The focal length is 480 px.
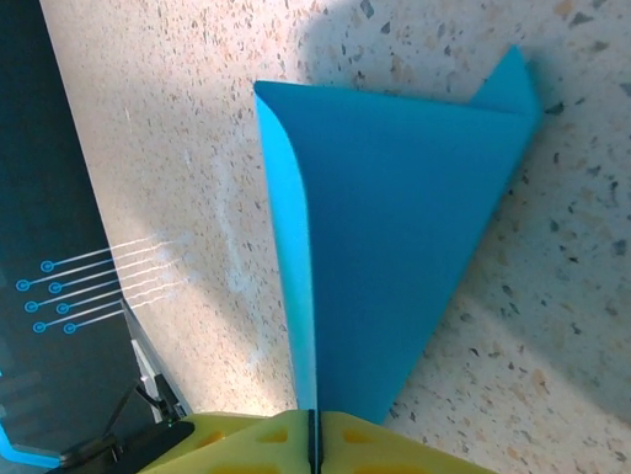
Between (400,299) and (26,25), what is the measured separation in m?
0.711

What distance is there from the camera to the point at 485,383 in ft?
0.361

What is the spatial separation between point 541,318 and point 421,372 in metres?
0.046

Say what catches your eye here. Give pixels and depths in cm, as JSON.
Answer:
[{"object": "blue paper", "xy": [386, 240], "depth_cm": 9.1}]

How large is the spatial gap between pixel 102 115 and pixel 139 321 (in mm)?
327

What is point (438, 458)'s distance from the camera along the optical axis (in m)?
0.068

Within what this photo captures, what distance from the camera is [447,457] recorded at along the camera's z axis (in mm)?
69

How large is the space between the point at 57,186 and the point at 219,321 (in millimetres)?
520

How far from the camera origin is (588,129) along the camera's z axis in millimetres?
75

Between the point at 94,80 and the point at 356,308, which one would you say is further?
the point at 94,80

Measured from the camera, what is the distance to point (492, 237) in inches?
3.81

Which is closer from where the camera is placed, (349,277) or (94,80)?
(349,277)

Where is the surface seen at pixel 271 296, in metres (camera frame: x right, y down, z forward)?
(-0.019, 0.026, 0.207)

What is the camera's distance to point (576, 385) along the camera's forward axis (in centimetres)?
8.9

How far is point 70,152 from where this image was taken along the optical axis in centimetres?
68.6

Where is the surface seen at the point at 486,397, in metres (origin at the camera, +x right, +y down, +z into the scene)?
(0.040, 0.037, 0.111)

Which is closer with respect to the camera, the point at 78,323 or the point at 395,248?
the point at 395,248

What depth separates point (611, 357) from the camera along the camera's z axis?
8.2 centimetres
